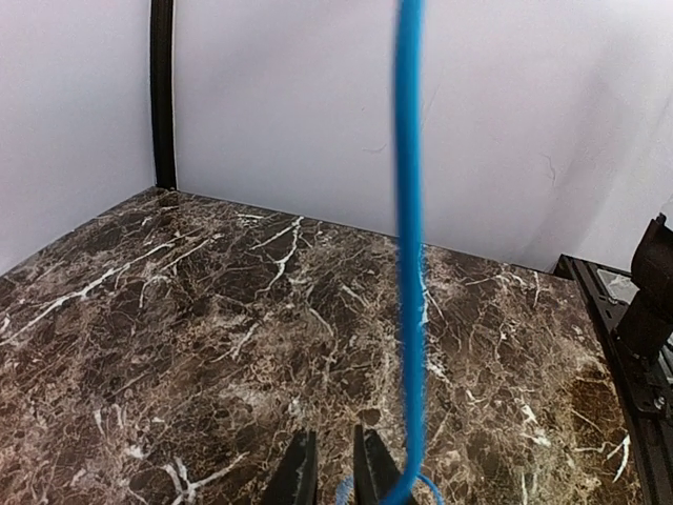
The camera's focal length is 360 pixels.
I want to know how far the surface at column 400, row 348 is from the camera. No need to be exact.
Maybe 0.31 meters.
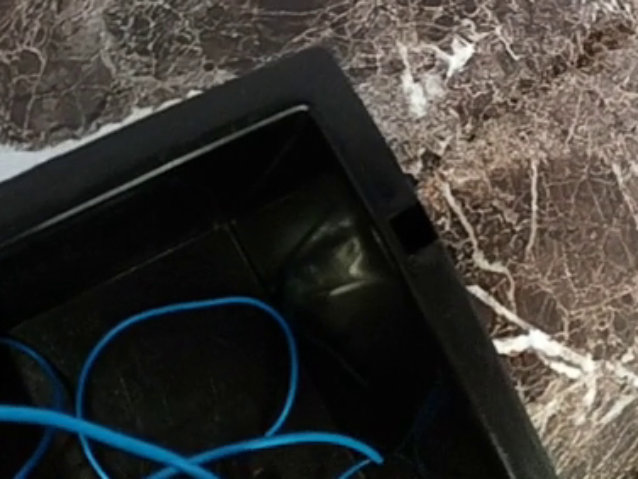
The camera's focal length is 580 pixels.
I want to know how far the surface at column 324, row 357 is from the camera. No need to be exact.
Maybe 0.15 meters.
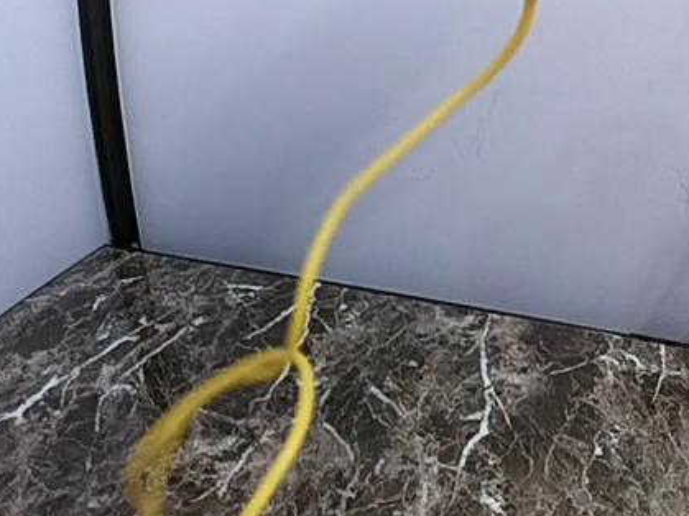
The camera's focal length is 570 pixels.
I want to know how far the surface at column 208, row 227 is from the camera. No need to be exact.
Maybe 0.70 meters.
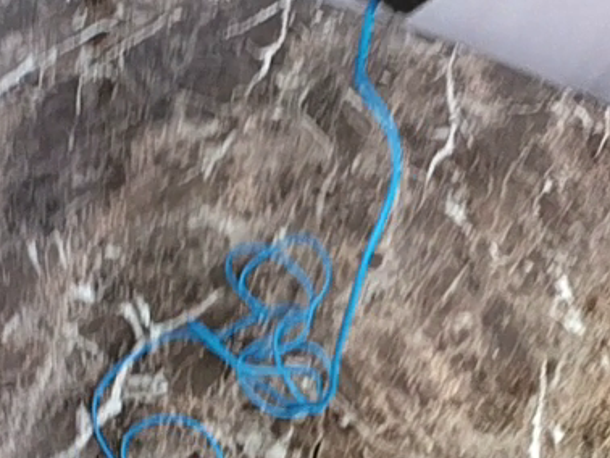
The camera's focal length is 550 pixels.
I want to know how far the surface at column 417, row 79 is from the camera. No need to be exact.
Maybe 0.46 meters.
